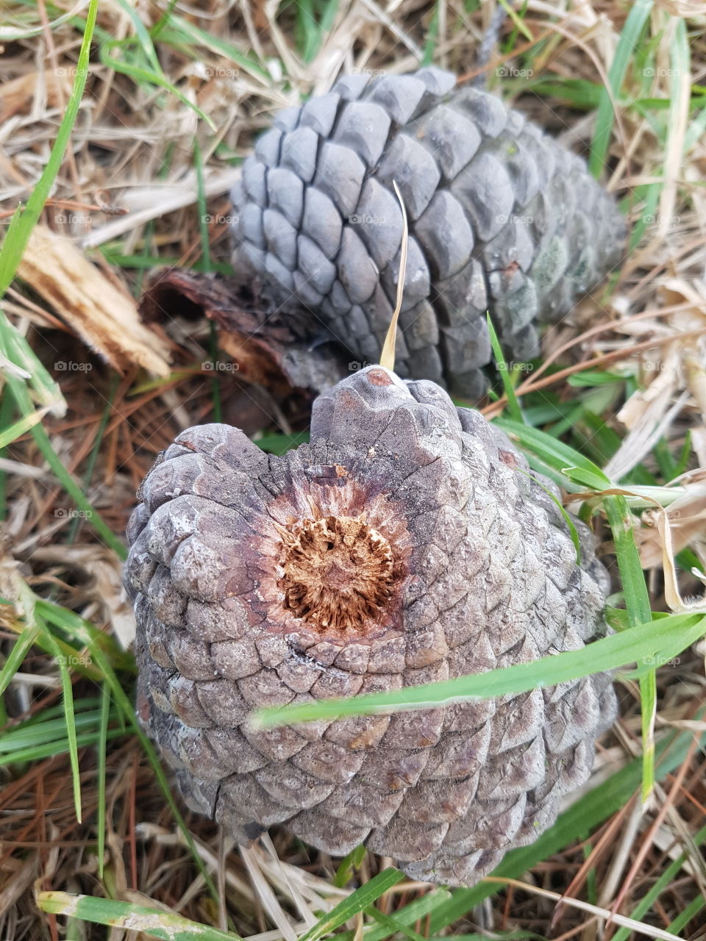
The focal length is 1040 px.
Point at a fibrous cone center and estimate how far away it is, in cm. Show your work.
Pixel: (336, 573)
Endpoints: (303, 520), (370, 627)
Size in pixels = √((370 − 303)² + (627 − 520)²) = 126 px
Real size ≈ 1.9 cm
Distance = focal length × real size / size in pixels = 1040 × 1.9 / 126 = 15.7 cm
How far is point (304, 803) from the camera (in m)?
0.16
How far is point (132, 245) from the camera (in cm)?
24.4
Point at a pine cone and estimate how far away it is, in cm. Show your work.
Pixel: (359, 622)
Endpoints: (189, 430), (543, 829)
Size in pixels = √((543 − 189)² + (829 − 430)²) = 533 px
Real size ≈ 8.1 cm
Distance = focal length × real size / size in pixels = 1040 × 8.1 / 533 = 15.8 cm
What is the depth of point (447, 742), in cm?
15.5
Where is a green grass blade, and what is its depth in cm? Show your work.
Pixel: (635, 618)
Endpoints: (621, 497), (646, 799)
Size in pixels = √((646 − 621)² + (799 − 497)²) = 303 px
Real size ≈ 5.3 cm
Distance = focal length × real size / size in pixels = 1040 × 5.3 / 303 = 18.2 cm
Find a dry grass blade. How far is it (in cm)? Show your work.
Pixel: (401, 291)
Endpoints: (388, 368), (393, 180)
Size in pixels = √((393 − 388)² + (368 − 180)²) = 188 px
Real size ≈ 3.4 cm
Distance = focal length × real size / size in pixels = 1040 × 3.4 / 188 = 18.8 cm
